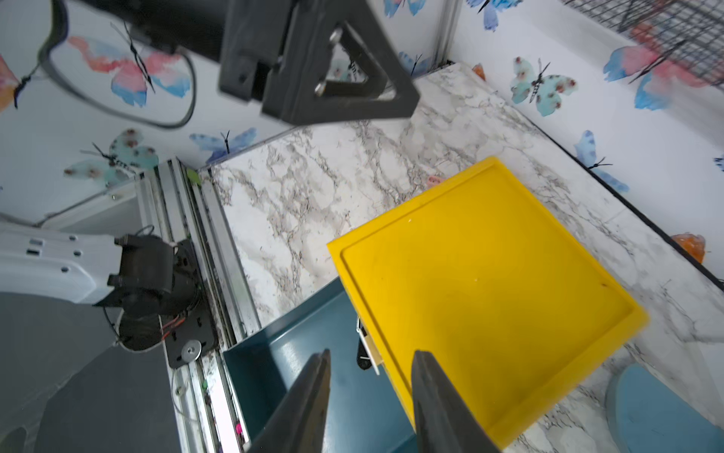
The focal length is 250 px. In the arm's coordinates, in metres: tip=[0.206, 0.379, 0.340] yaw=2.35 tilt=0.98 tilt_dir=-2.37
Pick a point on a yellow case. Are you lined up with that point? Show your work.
Yellow case: pixel (471, 280)
Spot straight below the gripper: (364, 376)
Gap right in the image ≈ 0.092 m
Gap up in the image ≈ 0.066 m
Image right, in the arm's axes = (cos(yaw), sin(yaw)) = (cos(2.35), sin(2.35)) = (-0.703, 0.711)
Image up, in the arm's axes = (-sin(yaw), cos(yaw)) = (-0.711, -0.703)
Move = gap right · image right + gap up · image up = 0.092 · (-0.703, 0.711) + 0.066 · (-0.711, -0.703) = (-0.112, 0.019) m
Target = tip + move = (0.206, 0.379) + (-0.112, 0.019) = (0.094, 0.398) m
Length of the move = √((-0.112)² + 0.019²) = 0.114 m
Lined up (within 0.02 m)? 0.114 ≥ 0.02, so no
